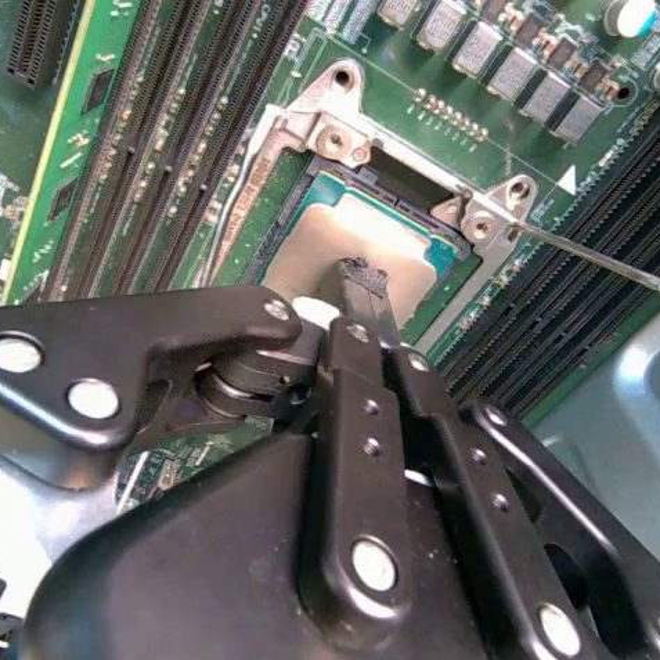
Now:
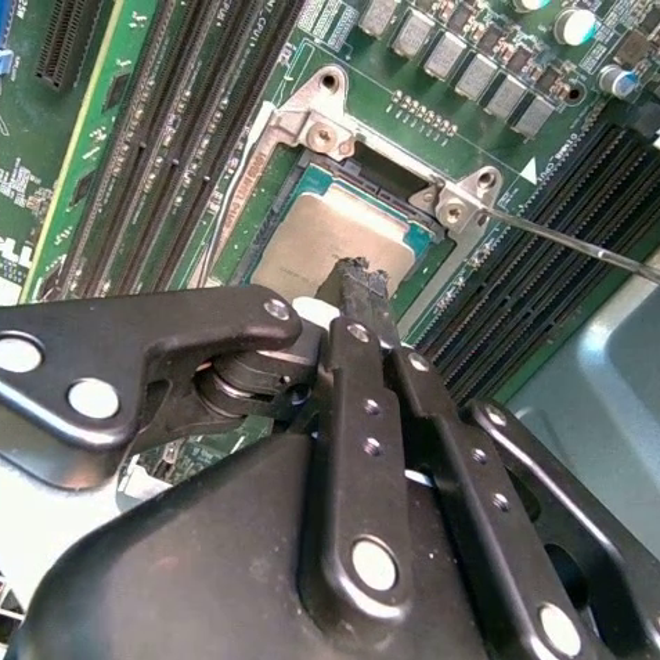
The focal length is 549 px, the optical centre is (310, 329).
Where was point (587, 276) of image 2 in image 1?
[627, 298]
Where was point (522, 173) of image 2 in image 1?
[559, 183]
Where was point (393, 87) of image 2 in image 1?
[416, 85]
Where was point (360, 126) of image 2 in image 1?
[377, 129]
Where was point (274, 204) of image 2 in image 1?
[279, 215]
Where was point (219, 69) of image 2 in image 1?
[216, 64]
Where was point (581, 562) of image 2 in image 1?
on the gripper
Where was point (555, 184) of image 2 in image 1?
[597, 196]
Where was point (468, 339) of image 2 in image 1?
[492, 363]
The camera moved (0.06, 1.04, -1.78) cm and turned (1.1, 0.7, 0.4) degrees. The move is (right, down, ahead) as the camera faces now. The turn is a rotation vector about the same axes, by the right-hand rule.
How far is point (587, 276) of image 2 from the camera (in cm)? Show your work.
Match in image 1: (627, 298)
Lens distortion: small
Without the rotation = (627, 298) rotated by (-1.1, -0.7, -0.4) degrees = (618, 307)
Disparity in x = 618 − 587 = 31 px
Pixels from centre = 618 − 310 = 308 px
Depth = (focal length × move right − pixels from centre × move ahead) / disparity = (549 × 0.06 − 308 × (-1.78)) / 31 = (32.94 − (-548.24)) / 31 = 581.18 / 31 = 18.7 cm
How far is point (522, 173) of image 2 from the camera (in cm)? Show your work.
Match in image 1: (559, 183)
Lens distortion: small
Without the rotation = (559, 183) rotated by (-1.1, -0.7, -0.4) degrees = (549, 193)
Disparity in x = 549 − 522 = 27 px
Pixels from centre = 549 − 310 = 239 px
Depth = (focal length × move right − pixels from centre × move ahead) / disparity = (549 × 0.06 − 239 × (-1.78)) / 27 = (32.94 − (-425.42)) / 27 = 458.36 / 27 = 17.0 cm
